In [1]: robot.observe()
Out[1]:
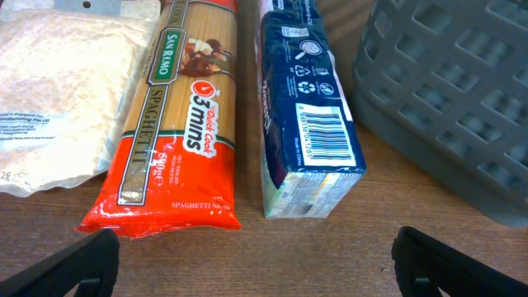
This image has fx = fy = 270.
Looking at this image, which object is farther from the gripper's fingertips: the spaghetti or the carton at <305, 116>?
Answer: the spaghetti
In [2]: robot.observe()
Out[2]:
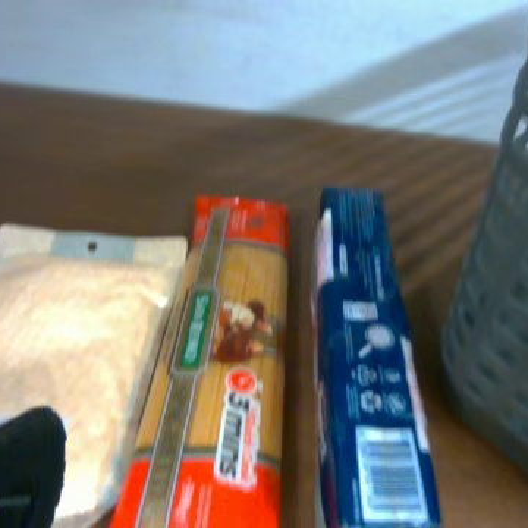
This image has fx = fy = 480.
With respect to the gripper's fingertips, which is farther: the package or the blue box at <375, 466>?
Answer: the package
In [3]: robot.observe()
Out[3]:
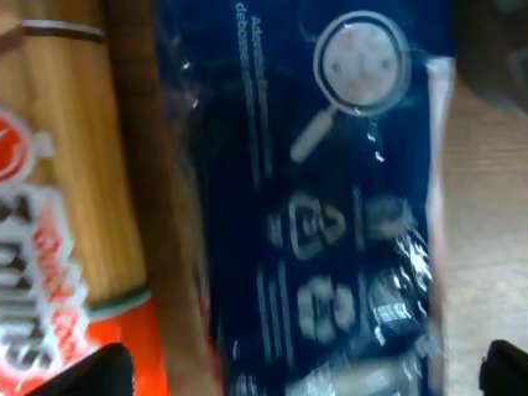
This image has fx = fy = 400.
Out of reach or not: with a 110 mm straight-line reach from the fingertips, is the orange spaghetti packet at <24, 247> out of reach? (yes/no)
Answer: no
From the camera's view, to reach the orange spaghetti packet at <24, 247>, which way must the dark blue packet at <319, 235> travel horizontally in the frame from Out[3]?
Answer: left
